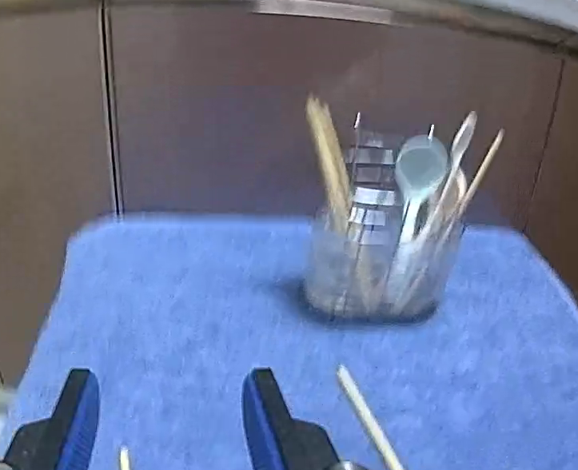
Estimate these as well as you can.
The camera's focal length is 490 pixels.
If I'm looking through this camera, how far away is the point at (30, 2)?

Approximately 17.2 in.

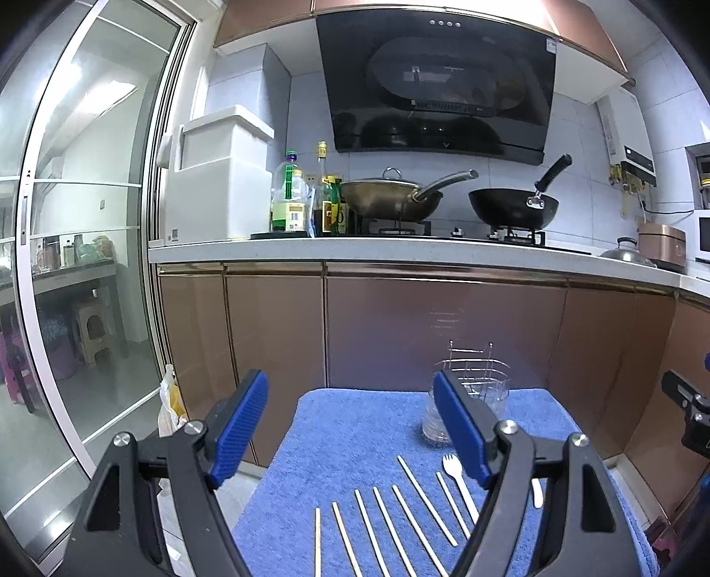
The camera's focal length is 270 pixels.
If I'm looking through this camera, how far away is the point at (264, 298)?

Approximately 23.6 in.

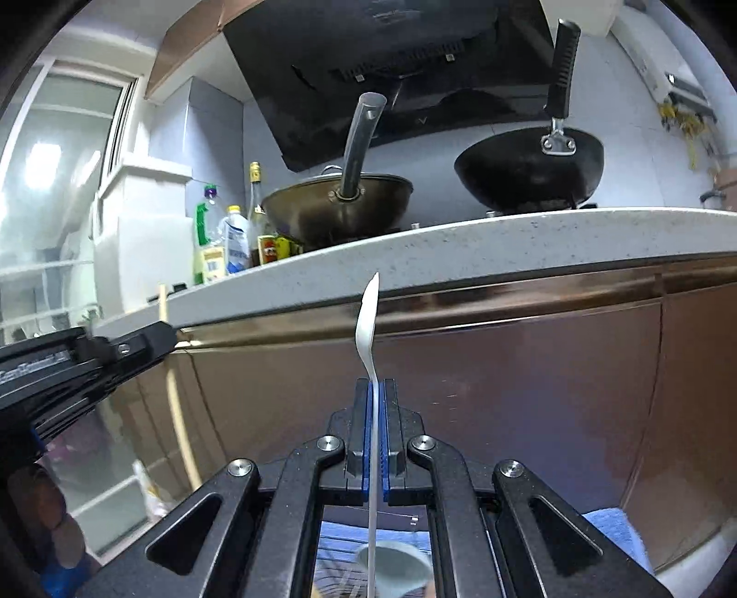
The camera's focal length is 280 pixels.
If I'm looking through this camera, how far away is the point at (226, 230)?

Approximately 22.6 in.

